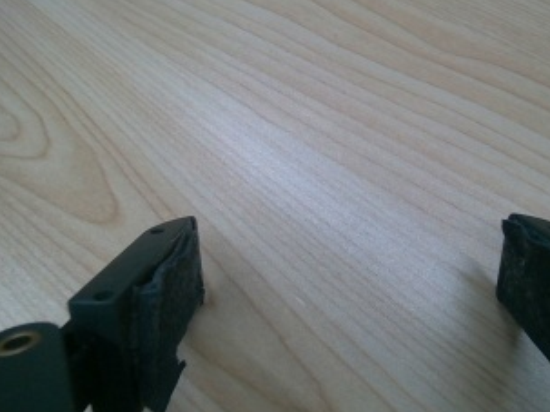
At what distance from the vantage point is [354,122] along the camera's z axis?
0.428ft

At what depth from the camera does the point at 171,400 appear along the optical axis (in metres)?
0.095

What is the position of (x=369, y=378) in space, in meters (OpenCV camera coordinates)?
(0.023, 0.041, 0.092)

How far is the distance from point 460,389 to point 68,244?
0.111m

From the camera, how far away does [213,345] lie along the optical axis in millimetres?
99

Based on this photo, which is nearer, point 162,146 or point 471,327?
point 471,327

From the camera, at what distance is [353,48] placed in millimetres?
148

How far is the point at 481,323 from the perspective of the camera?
95mm

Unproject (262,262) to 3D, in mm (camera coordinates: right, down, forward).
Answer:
(-3, 15, 109)

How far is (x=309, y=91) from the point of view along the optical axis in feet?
0.455

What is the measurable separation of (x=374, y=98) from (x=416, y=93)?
0.015 m

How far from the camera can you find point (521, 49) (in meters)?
0.142

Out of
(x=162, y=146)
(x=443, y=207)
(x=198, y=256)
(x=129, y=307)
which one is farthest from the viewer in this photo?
(x=162, y=146)

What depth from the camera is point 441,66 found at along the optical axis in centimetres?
14.0

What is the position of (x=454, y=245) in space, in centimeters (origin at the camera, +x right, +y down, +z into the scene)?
(5.1, 1.1, 10.6)

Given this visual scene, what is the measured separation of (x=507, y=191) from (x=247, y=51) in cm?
10.4

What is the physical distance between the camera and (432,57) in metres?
0.143

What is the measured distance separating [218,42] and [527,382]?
0.149 meters

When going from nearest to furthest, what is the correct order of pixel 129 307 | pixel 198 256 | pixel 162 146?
pixel 129 307
pixel 198 256
pixel 162 146

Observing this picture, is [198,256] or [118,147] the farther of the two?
[118,147]

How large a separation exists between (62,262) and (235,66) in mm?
87

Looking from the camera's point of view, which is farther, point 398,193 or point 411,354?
point 398,193
